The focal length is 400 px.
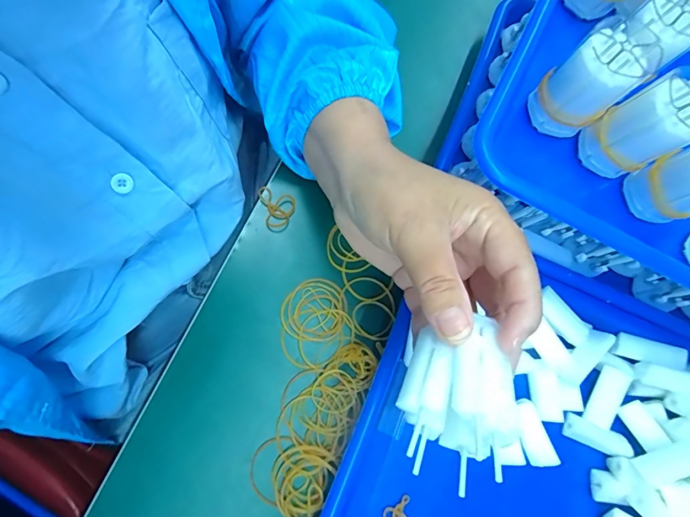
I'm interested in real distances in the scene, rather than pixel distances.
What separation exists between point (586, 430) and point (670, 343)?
94mm

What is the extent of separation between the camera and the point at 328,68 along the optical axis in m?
0.260

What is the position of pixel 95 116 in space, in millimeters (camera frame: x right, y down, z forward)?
(-133, -76, 199)

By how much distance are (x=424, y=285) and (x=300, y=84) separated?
0.159m

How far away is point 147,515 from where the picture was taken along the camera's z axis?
10.24 inches

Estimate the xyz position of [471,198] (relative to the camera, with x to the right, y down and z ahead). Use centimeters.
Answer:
(6.6, -3.1, 21.4)

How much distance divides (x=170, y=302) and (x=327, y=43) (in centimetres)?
24.3

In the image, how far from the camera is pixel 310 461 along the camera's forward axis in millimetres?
276

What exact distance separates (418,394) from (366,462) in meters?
0.132

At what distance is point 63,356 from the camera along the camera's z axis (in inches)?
10.40

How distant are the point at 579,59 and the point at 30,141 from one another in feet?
0.958

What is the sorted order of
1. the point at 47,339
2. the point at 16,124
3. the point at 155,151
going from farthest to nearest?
the point at 47,339, the point at 155,151, the point at 16,124

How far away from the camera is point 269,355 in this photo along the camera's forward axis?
293 millimetres

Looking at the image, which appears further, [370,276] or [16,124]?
[370,276]

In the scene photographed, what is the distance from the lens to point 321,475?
277 millimetres

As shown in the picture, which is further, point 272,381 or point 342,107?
point 272,381

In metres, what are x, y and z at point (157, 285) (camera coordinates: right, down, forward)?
(-0.137, 0.020, 0.276)

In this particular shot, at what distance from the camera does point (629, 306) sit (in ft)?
1.064

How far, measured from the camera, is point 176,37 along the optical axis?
0.721 ft

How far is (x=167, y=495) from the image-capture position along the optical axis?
0.870ft

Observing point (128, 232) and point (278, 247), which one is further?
point (278, 247)

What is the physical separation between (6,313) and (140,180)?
10.0 cm

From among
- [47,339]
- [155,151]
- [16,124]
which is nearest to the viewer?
[16,124]
